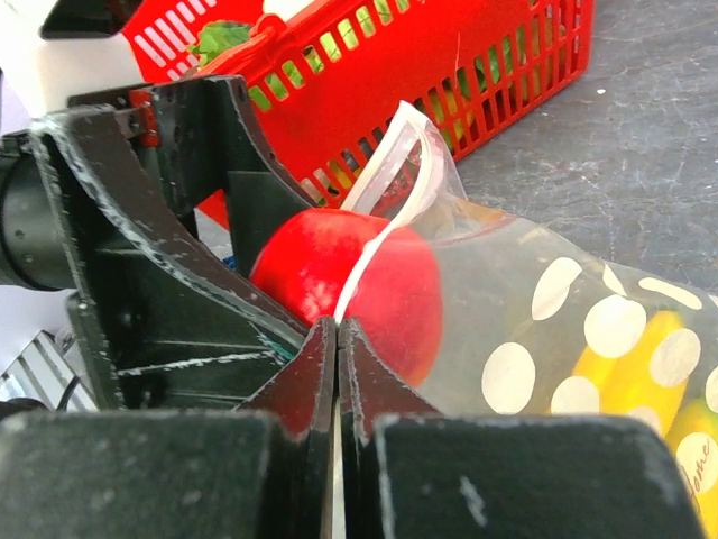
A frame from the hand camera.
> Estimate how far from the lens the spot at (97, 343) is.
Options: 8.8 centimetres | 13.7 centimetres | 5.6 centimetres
13.7 centimetres
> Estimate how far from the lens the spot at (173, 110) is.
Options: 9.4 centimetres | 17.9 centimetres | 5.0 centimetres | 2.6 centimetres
17.9 centimetres
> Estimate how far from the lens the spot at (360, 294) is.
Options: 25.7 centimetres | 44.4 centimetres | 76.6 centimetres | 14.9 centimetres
14.9 centimetres
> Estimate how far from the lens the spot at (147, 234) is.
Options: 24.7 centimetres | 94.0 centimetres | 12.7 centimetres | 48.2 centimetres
12.7 centimetres
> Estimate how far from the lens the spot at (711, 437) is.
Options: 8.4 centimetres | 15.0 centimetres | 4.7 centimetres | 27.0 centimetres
27.0 centimetres
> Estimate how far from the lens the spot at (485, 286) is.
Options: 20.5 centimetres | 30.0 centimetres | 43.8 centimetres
20.5 centimetres
